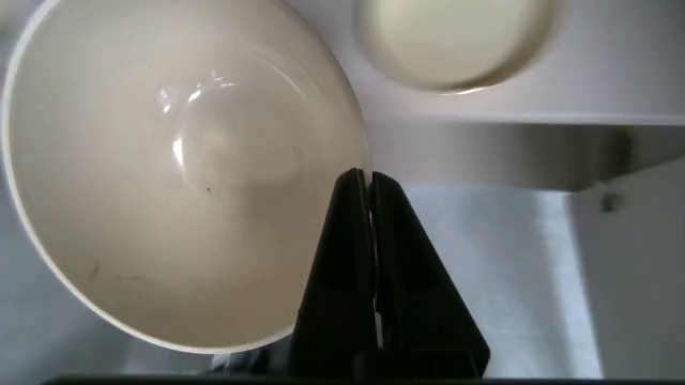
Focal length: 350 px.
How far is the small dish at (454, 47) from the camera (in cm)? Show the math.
Real size ≈ 12.7 cm
Opposite edges: (363, 47), (541, 47)
Size in the image = 541 - 363 = 178 px
Distance = focal length × real size / size in the image = 350 × 12.7 / 178 = 25.0 cm
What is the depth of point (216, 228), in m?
0.188
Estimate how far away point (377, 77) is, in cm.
26.9
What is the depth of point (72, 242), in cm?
15.4
